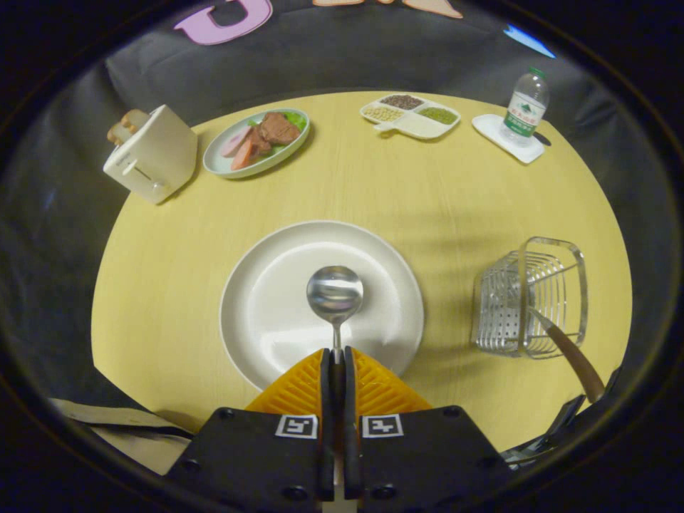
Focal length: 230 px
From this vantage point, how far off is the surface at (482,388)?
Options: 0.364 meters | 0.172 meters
0.172 meters
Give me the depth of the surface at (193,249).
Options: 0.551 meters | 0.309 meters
0.309 meters
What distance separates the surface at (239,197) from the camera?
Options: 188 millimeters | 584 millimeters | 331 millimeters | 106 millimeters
331 millimeters
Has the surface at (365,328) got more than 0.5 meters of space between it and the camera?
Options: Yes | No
No
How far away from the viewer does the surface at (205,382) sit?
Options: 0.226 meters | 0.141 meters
0.226 meters
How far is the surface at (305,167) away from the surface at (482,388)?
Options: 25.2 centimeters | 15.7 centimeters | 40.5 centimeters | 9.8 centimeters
40.5 centimeters
